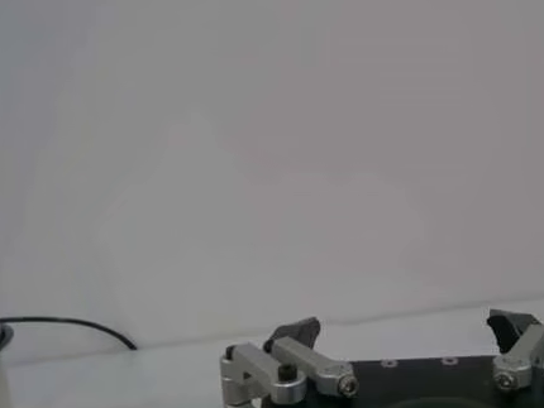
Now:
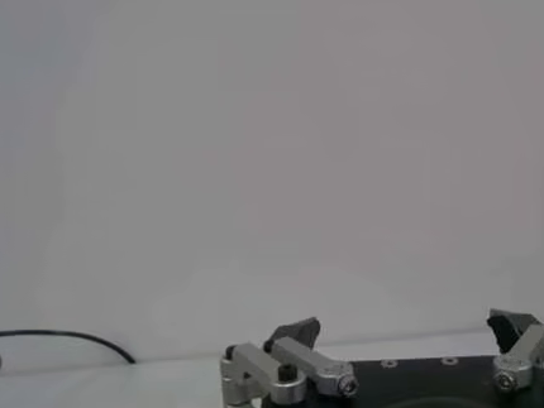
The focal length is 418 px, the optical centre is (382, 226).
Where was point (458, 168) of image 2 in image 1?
[450, 149]
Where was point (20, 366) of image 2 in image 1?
[25, 355]
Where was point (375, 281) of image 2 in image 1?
[371, 261]
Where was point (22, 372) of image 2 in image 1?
[26, 360]
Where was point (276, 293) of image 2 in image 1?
[275, 276]
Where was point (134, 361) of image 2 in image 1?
[135, 347]
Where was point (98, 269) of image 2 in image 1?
[98, 257]
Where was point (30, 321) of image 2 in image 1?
[32, 310]
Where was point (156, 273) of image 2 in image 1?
[156, 259]
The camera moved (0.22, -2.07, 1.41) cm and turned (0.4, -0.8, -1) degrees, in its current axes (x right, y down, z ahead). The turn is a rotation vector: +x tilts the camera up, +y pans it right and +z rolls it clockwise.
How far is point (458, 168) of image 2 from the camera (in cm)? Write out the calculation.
Match in image 1: (450, 149)
Lens distortion: small
With the camera's turn undone = (450, 149) rotated by (-0.4, 0.8, 1) degrees = (457, 153)
Shift in y = 153 - 168 = -15 px
Pixels from centre = 153 - 226 = -73 px
Depth = (focal length · move down - pixels from centre · move ahead) / shift = (418 · (-2.07) - (-73) · 1.41) / (-15) = (-865.26 - (-102.93)) / (-15) = -762.33 / (-15) = 50.8 cm
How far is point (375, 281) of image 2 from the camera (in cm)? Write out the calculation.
Match in image 1: (371, 261)
Lens distortion: small
With the camera's turn undone = (371, 261) rotated by (-0.4, 0.8, 1) degrees = (376, 264)
Shift in y = 264 - 281 = -17 px
Pixels from centre = 264 - 226 = 38 px
Depth = (focal length · move down - pixels from centre · move ahead) / shift = (418 · (-2.07) - 38 · 1.41) / (-17) = (-865.26 - 53.58) / (-17) = -918.84 / (-17) = 54.0 cm
